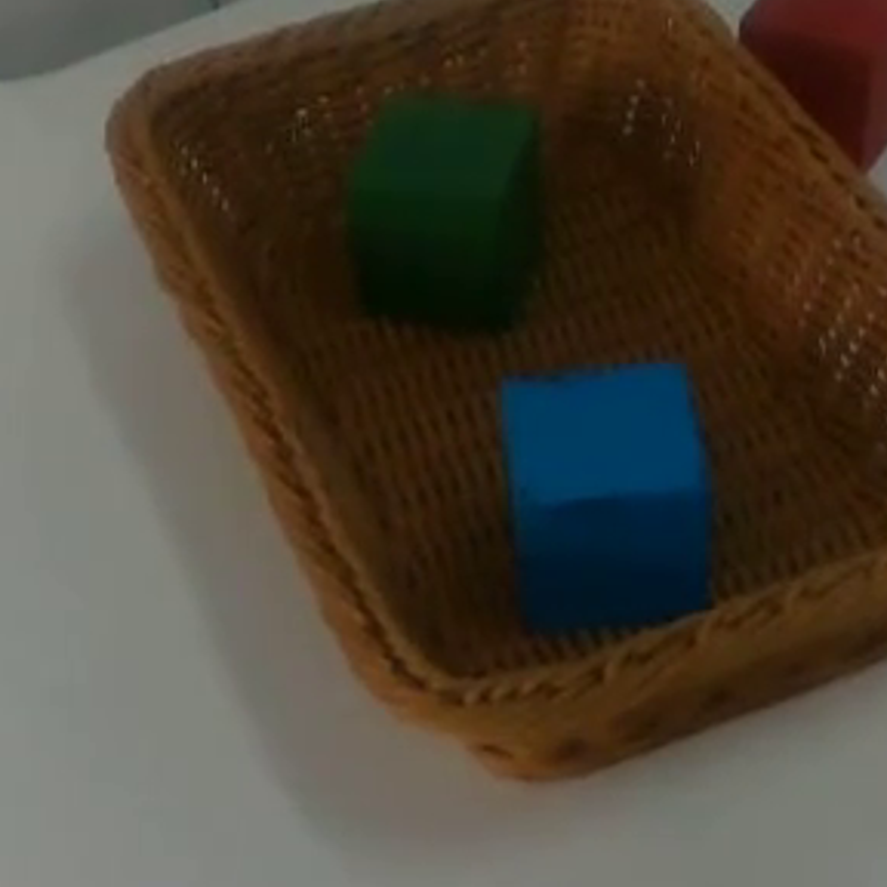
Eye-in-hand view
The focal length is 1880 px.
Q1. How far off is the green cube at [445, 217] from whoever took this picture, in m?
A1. 0.561 m.

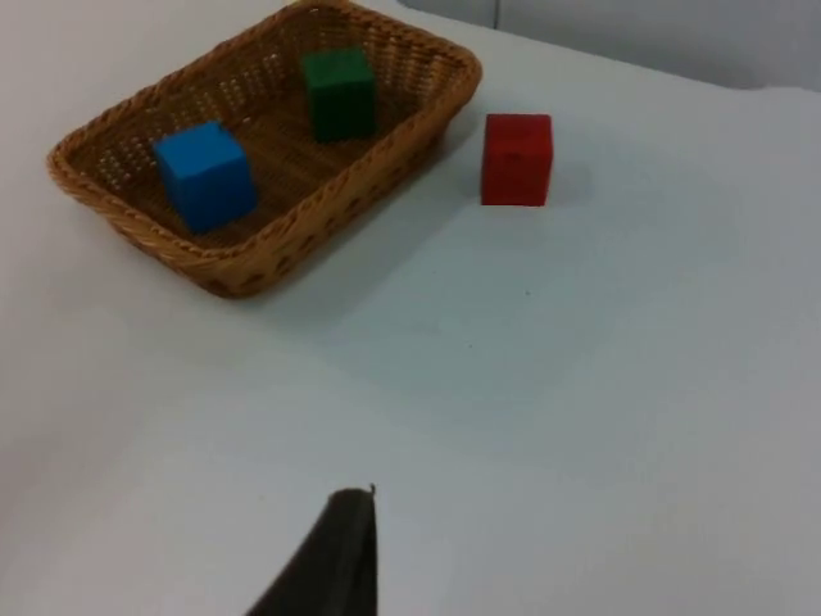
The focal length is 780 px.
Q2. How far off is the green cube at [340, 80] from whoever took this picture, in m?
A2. 0.597 m.

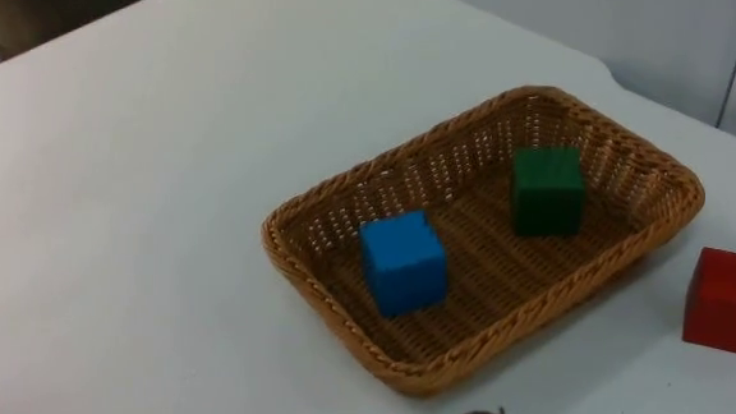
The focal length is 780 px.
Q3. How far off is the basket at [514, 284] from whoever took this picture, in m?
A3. 0.585 m.

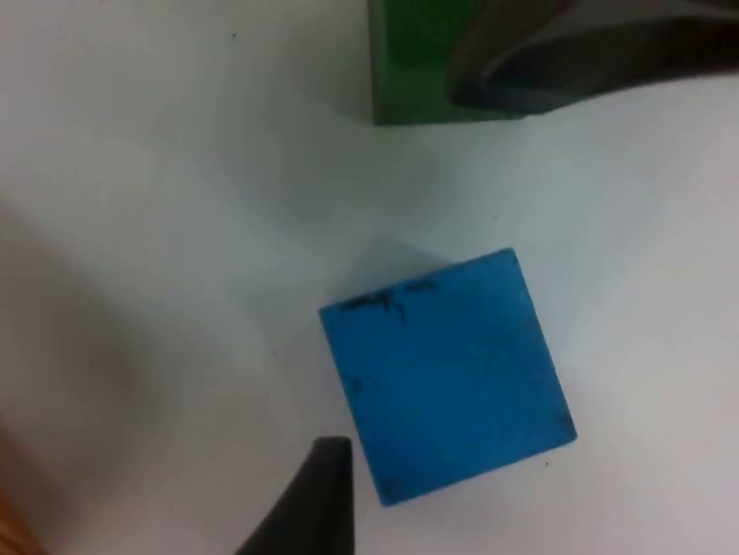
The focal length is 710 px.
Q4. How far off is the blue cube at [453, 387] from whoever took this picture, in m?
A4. 0.165 m.

